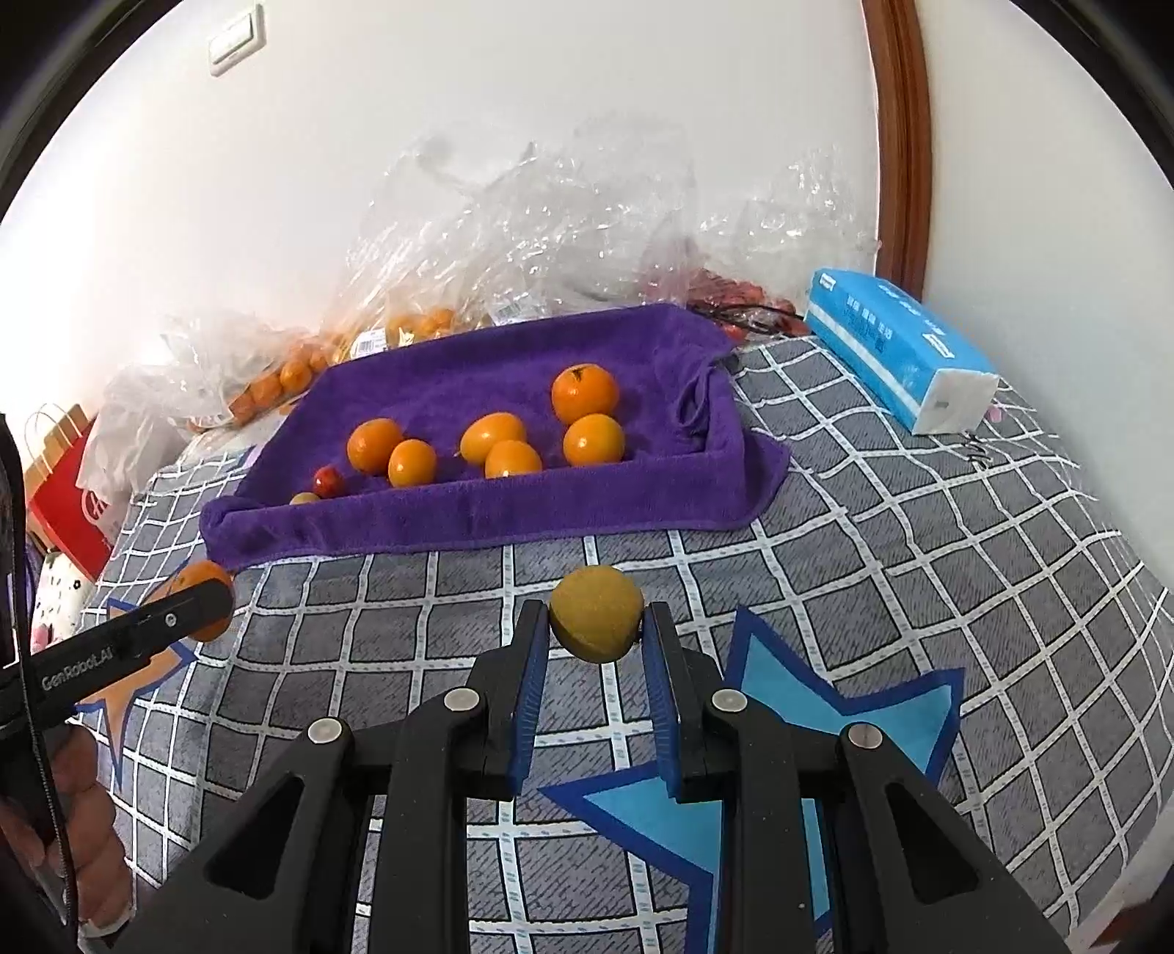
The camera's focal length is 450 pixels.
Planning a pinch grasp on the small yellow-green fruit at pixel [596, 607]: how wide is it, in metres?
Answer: 0.025m wide.
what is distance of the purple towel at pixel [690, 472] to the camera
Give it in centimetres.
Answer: 20.7cm from the camera.
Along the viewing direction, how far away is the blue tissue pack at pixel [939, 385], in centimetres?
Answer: About 21.3cm.
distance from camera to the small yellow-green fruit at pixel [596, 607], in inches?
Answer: Close to 4.5in.
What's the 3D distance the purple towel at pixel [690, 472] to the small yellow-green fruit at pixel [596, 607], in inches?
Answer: Somewhere around 4.4in.
